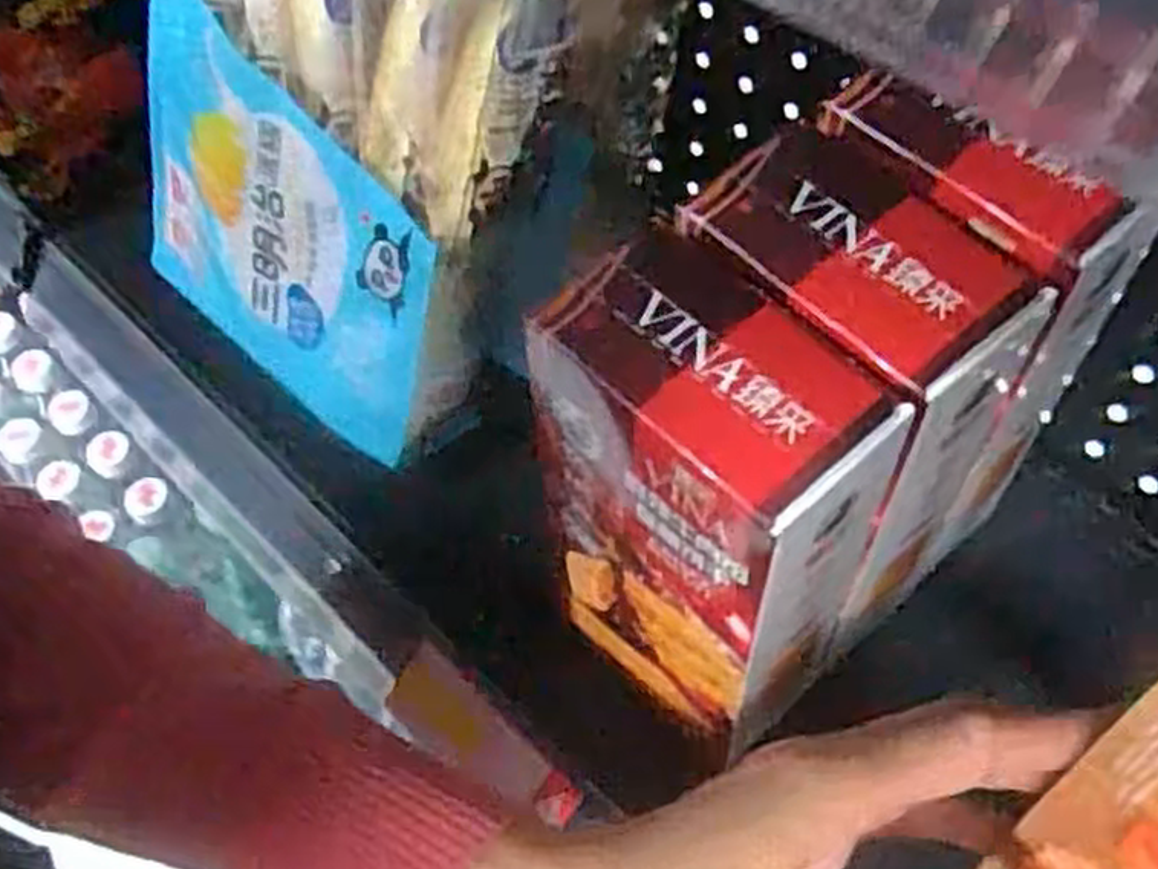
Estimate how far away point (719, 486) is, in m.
0.317
